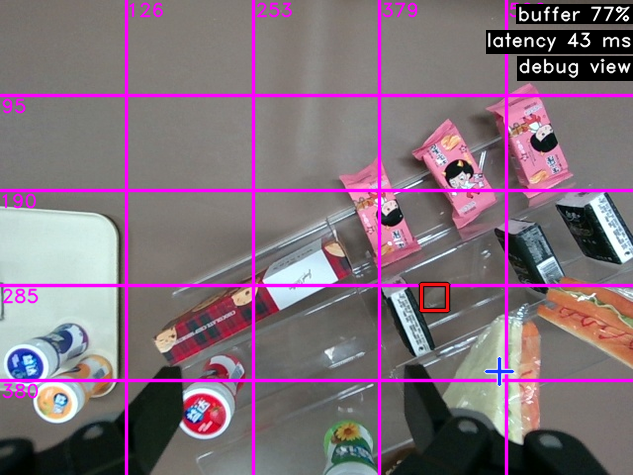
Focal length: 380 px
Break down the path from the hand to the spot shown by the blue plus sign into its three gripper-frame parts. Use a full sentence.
Relative to the jaws and in their own frame, the spot shown by the blue plus sign is 16.6 centimetres to the right, 8.6 centimetres down and 16.8 centimetres forward.
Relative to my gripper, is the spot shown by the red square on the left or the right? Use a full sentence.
The side of the gripper that the spot shown by the red square is on is the right.
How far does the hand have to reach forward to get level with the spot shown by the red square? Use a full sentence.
The approach-axis offset between the TCP and the spot shown by the red square is 36.7 centimetres.
